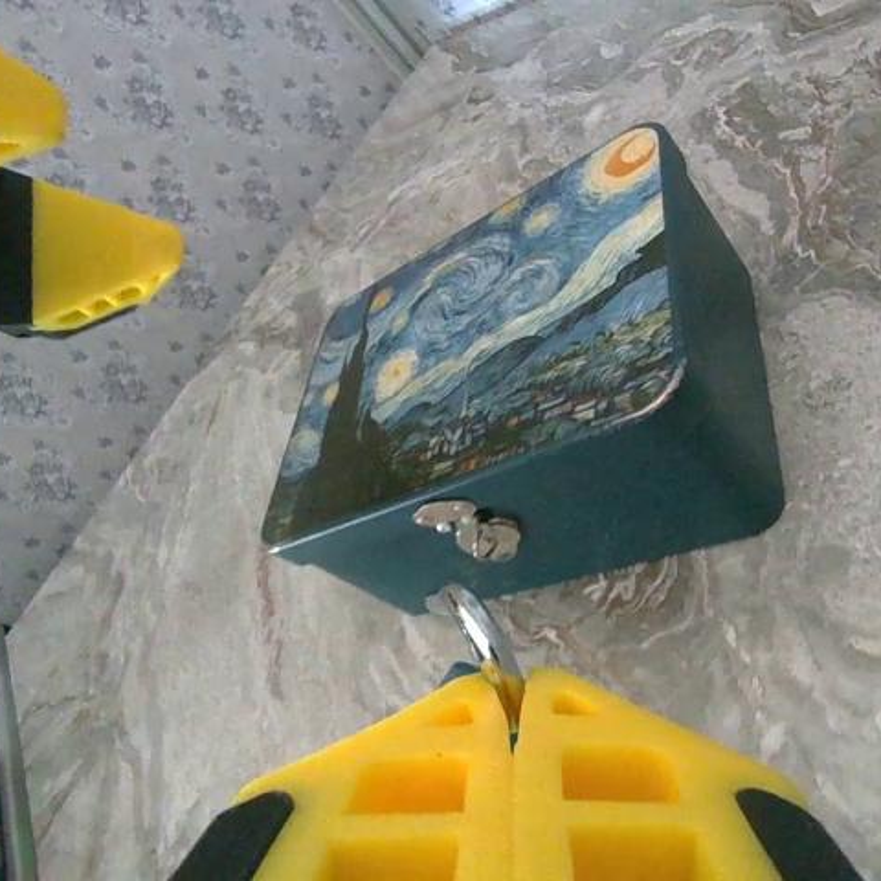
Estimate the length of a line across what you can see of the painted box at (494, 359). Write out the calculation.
Real size ≈ 14.2 cm
Edges: (464, 230), (548, 583)
Size in pixels = √((548 − 464)² + (583 − 230)²) = 363 px
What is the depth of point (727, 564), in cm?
22.6
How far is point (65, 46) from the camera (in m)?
0.622
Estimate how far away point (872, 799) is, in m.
0.169
